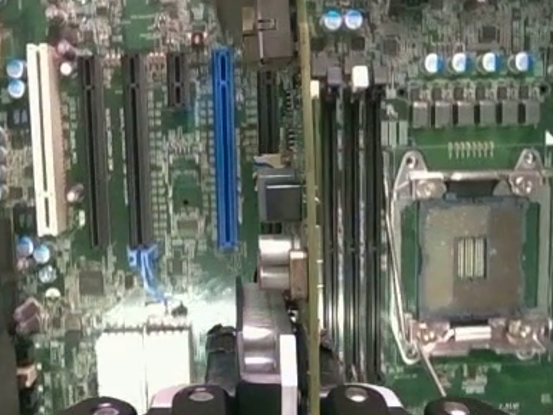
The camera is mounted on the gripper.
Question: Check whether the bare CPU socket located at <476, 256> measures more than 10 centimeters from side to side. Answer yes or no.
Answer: No.

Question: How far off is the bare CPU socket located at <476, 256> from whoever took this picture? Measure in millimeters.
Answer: 269 millimeters.

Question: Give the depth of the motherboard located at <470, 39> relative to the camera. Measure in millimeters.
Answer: 260 millimeters.

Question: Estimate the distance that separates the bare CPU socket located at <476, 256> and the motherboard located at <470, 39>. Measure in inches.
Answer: 4.0 inches.

